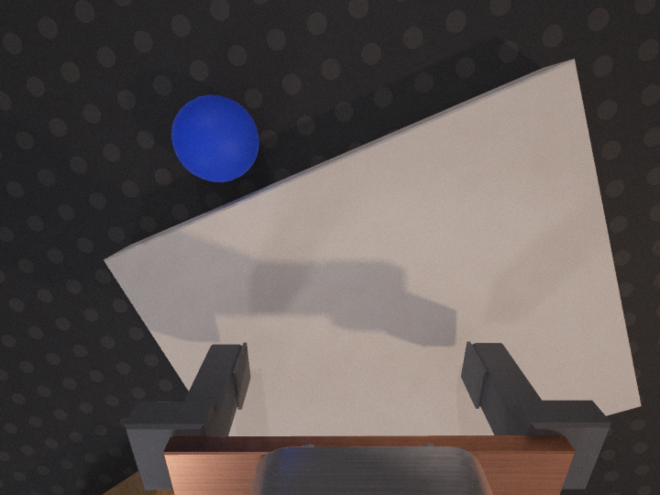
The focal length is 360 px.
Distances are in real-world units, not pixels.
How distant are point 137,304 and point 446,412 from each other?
15.7 cm

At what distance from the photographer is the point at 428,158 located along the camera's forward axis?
14.2 cm

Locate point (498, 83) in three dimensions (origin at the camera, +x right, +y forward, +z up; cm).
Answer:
(7.1, 15.3, 6.9)

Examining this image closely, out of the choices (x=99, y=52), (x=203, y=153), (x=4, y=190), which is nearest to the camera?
(x=203, y=153)

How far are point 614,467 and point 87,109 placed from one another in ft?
1.13

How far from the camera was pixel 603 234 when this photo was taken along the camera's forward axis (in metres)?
0.15

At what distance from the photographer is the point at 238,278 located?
0.526 feet

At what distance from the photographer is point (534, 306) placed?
160mm

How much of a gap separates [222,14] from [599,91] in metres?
0.16

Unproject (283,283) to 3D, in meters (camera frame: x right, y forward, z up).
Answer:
(-0.021, 0.161, -0.016)

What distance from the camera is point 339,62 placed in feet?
0.50

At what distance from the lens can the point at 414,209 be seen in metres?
0.15

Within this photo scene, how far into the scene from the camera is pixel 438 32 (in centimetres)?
14.8

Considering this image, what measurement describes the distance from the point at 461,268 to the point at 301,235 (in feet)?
0.23

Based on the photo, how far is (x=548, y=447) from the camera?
0.10 meters

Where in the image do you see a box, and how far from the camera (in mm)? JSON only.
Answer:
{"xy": [404, 274], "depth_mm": 157}

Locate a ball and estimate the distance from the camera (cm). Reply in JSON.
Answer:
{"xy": [215, 138], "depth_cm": 13.2}

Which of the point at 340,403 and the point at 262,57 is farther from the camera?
the point at 340,403

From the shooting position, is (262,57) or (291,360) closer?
(262,57)
